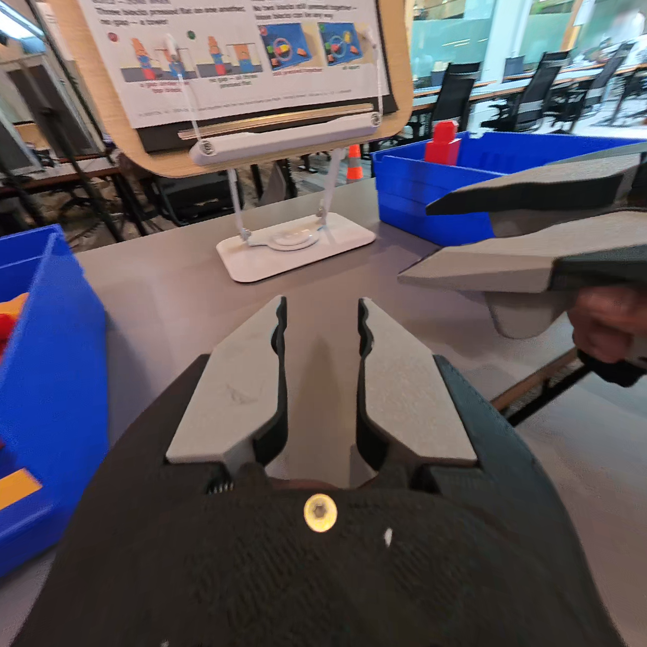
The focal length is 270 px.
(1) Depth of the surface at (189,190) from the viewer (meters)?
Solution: 1.666 meters
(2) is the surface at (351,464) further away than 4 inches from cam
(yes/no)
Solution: Yes
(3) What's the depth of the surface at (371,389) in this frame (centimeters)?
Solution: 8.0 centimeters
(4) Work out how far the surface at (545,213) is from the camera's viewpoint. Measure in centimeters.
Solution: 15.8 centimeters
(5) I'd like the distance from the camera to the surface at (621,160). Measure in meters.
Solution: 0.134 meters
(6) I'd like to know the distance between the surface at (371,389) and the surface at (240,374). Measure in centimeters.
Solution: 4.1 centimeters
